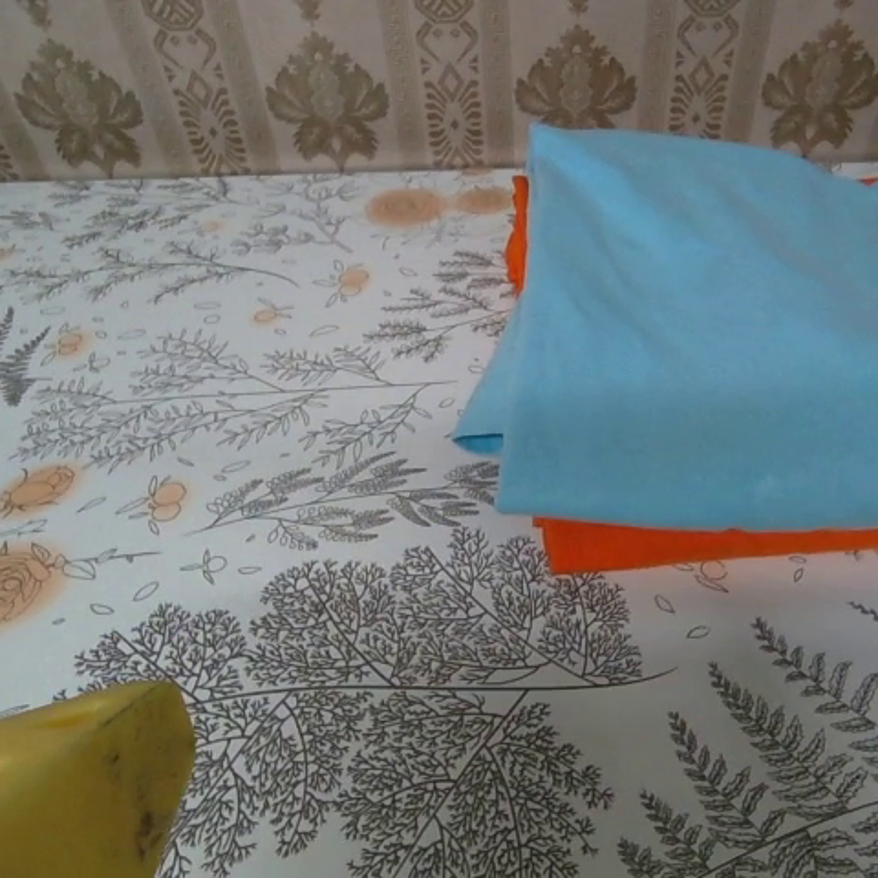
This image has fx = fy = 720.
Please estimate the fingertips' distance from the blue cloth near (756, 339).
Distance is 14.8 cm.
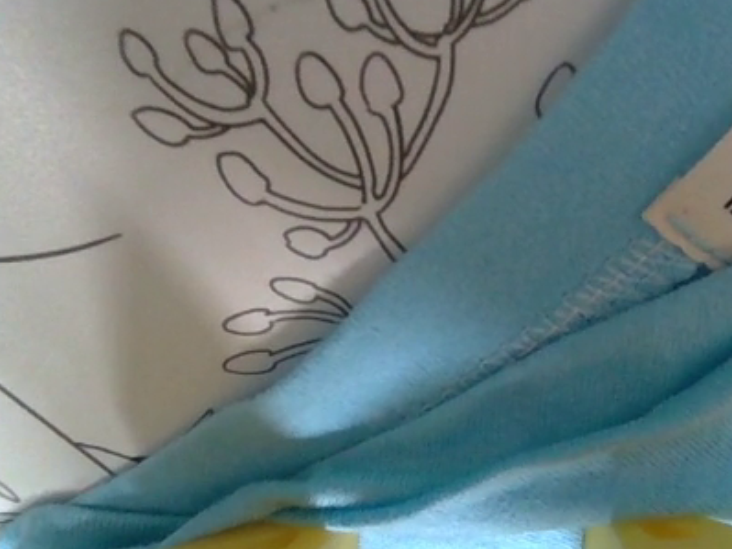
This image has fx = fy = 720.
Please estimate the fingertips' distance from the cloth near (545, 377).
Distance is 3.1 cm.
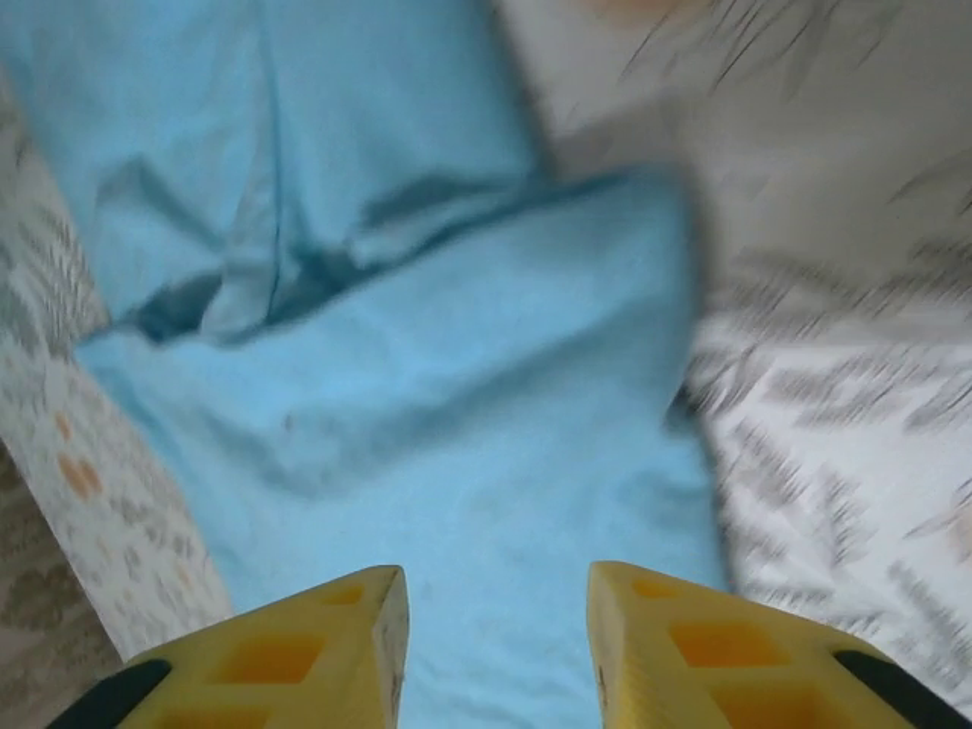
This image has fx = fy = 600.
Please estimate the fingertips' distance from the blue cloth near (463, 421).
Distance is 6.6 cm.
